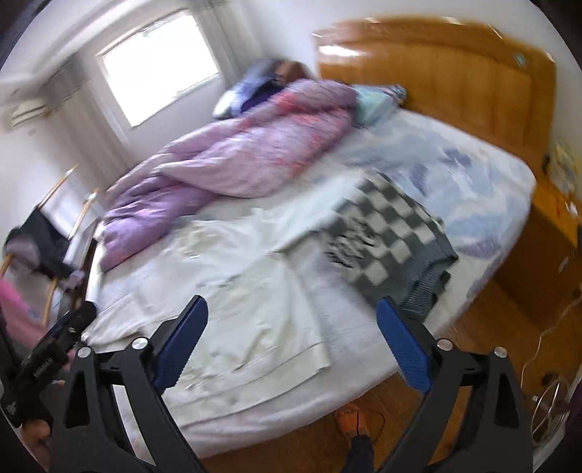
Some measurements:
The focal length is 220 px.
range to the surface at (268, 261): 627 mm
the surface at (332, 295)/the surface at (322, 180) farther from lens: the surface at (322, 180)
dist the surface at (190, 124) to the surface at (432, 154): 3008 mm
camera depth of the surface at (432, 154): 733 mm
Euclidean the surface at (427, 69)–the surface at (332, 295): 1143 mm
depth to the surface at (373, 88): 1084 mm
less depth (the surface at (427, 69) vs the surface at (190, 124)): the surface at (427, 69)
